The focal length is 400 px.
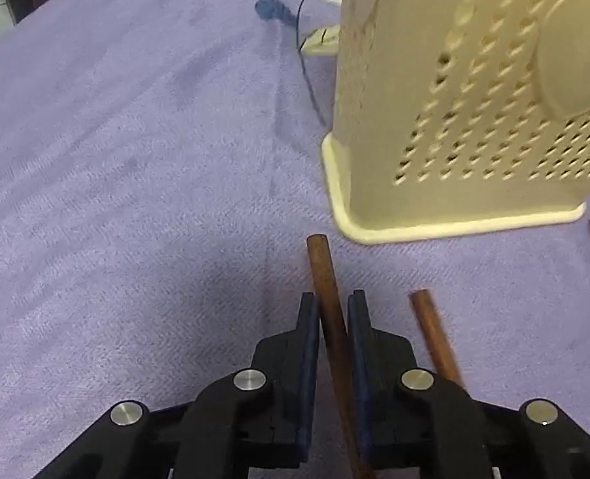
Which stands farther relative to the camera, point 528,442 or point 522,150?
point 522,150

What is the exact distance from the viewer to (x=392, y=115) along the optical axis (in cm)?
10.3

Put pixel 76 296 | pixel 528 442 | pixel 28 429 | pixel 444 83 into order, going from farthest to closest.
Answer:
pixel 76 296, pixel 28 429, pixel 444 83, pixel 528 442

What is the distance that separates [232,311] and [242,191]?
5.3cm

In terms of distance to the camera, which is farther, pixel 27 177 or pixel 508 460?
pixel 27 177

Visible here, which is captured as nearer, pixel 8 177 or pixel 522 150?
pixel 522 150

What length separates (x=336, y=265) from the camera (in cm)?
15.3

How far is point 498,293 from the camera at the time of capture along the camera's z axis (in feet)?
0.485

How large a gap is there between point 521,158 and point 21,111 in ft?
0.866

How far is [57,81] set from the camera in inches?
8.24

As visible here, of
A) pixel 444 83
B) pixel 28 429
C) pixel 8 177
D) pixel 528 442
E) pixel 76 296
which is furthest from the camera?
pixel 8 177

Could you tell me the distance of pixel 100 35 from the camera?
235 millimetres

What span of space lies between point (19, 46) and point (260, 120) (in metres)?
0.227

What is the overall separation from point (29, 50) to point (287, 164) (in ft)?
0.768

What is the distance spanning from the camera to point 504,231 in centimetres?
16.3

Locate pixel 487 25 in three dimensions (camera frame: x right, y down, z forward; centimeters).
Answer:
(4.3, -4.8, 7.4)

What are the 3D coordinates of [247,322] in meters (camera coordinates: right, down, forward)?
(-0.017, 0.030, 0.141)

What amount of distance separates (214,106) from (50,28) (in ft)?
0.634

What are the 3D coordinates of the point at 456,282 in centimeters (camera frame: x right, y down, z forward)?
(6.4, 1.8, 15.1)

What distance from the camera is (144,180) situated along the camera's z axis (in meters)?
0.170

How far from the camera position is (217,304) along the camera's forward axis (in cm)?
14.4

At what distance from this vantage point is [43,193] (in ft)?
0.543

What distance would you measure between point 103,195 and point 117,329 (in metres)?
0.064
